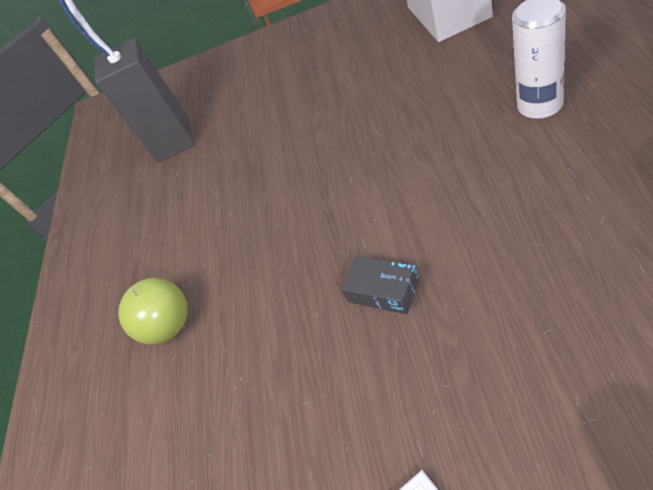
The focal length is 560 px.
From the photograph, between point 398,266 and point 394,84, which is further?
point 394,84

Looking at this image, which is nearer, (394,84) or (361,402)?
(361,402)

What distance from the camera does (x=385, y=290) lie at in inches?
22.34

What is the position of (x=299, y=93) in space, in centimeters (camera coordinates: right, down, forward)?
(-4.2, -23.4, 86.0)

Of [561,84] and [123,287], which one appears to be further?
[123,287]

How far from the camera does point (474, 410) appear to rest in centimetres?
49.8

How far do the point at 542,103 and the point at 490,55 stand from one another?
15.7 centimetres

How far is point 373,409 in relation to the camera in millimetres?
528

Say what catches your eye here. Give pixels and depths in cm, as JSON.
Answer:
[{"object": "box", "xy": [381, 285], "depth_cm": 57.2}, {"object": "can", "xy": [539, 56], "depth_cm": 60.4}]

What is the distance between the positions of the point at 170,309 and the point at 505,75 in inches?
20.58

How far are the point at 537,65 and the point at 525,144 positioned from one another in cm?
9.1

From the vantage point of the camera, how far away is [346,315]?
0.598m

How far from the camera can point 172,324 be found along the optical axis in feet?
2.029

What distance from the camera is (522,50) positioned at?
1.996 feet

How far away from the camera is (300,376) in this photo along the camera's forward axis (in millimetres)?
573

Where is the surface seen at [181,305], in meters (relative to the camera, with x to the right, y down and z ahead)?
(-0.164, 0.069, 0.628)

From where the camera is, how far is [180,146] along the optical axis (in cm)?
85.5

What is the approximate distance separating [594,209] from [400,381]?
271 mm
